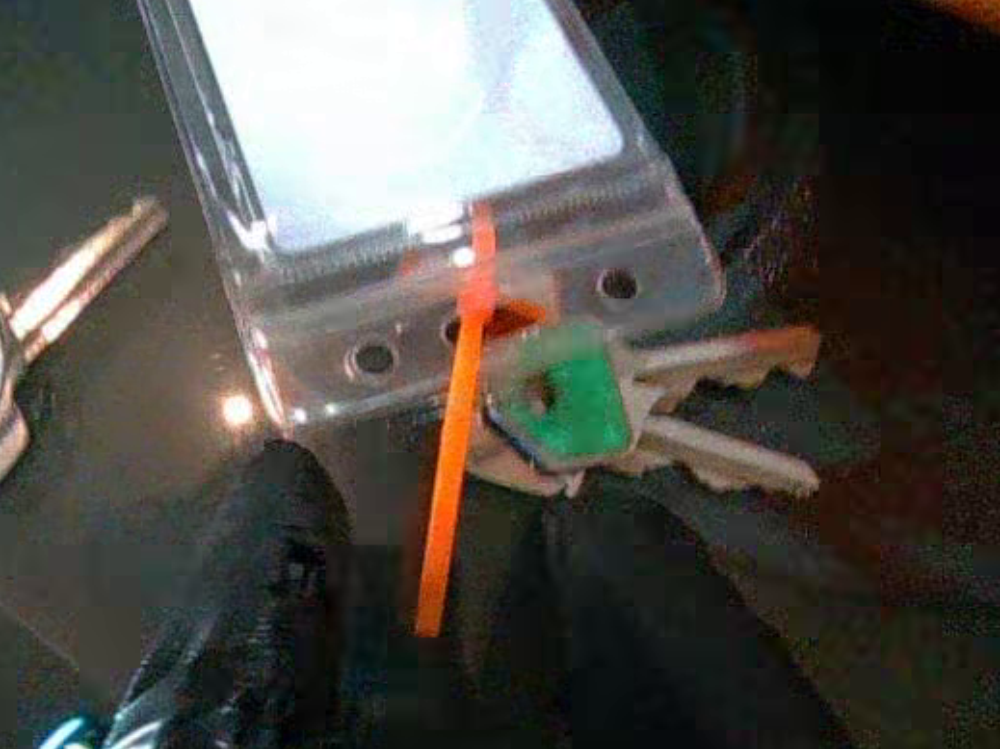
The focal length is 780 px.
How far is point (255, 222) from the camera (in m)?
0.106
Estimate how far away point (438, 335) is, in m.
0.103
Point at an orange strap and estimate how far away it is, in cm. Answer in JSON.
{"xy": [478, 293], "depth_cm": 10.3}
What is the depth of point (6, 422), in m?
0.108
